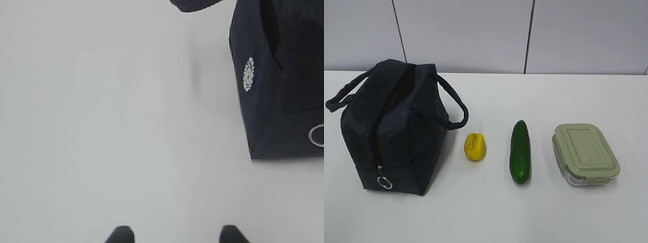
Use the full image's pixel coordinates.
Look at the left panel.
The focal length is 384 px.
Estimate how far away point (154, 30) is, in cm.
51.0
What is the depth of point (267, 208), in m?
0.34
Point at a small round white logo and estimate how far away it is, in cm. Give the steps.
Location: (247, 74)
Edges: (248, 59), (248, 91)
Size in pixels = 91 - 59 = 32 px
True size ≈ 2.9 cm
Distance = focal length · true size / size in pixels = 384 · 2.9 / 32 = 34.8 cm
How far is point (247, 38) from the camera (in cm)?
36.0
